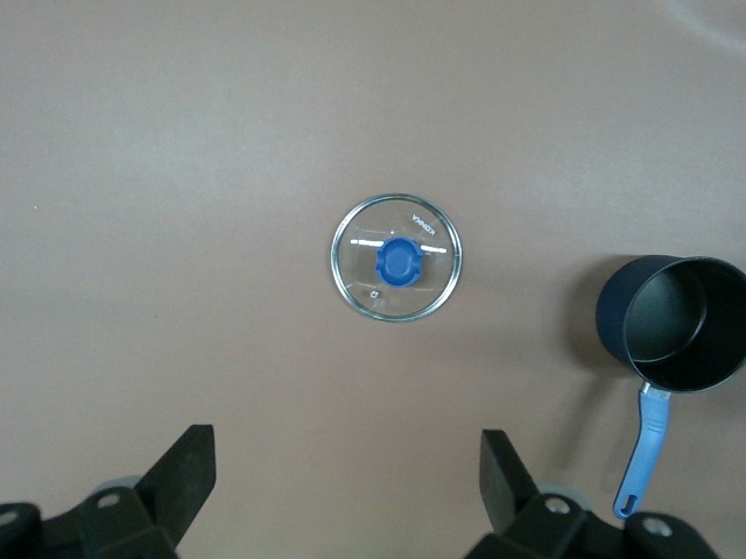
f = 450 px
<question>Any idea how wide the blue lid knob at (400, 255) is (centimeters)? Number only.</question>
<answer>5.4</answer>
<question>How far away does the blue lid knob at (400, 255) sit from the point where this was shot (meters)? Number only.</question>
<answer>0.555</answer>
